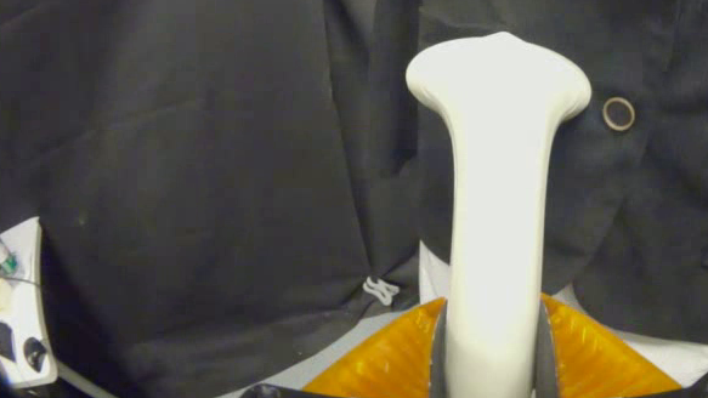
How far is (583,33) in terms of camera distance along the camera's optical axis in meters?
0.184

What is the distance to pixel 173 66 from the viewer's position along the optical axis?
72.2cm

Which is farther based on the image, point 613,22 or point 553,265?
point 553,265

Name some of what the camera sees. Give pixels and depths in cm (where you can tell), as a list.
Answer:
- white table (20,310)
- black cloth wall (171,67): 72.1 cm
- white garment steamer (493,212): 12.3 cm

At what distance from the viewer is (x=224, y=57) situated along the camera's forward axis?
30.60 inches

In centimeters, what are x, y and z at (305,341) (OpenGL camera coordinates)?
(-22.0, -58.9, -134.1)

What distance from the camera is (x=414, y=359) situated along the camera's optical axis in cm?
10.6

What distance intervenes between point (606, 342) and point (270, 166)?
38.21 inches

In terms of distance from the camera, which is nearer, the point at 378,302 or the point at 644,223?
the point at 644,223

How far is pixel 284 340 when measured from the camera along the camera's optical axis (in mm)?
1335

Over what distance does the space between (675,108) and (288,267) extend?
1177 mm

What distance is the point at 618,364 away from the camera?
8.0 cm

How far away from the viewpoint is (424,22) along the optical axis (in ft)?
0.891

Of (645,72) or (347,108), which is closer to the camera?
(645,72)

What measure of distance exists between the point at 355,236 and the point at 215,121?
659mm

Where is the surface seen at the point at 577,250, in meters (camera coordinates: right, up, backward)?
(0.157, -0.048, -0.249)

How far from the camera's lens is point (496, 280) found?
0.115 metres

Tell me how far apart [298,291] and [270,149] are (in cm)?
59.5
